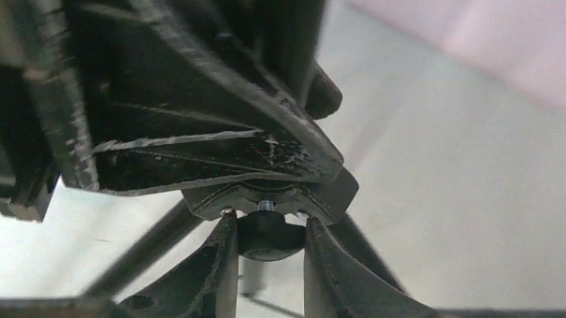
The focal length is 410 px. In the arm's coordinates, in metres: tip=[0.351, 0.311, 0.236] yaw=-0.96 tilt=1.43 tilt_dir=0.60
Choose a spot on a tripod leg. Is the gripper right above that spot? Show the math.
Tripod leg: at (177, 224)
Spot straight below the gripper: (271, 224)
Offset right in the picture ~ -0.037 m
Offset up in the picture ~ 0.008 m
Picture right, in the arm's axes = (cos(yaw), sin(yaw)) = (cos(-0.96), sin(-0.96)) = (0.574, -0.819)
Picture up, in the arm's axes = (-sin(yaw), cos(yaw)) = (0.819, 0.574)
Move = offset right * picture right + offset up * picture up = -0.037 * (0.574, -0.819) + 0.008 * (0.819, 0.574) = (-0.015, 0.035) m
Goal = tip + move = (0.351, 0.311) + (-0.015, 0.035) = (0.336, 0.346) m
Distance to move = sqrt((-0.015)**2 + 0.035**2) = 0.038 m
Lined up (within 0.02 m)? 0.038 >= 0.02, so no
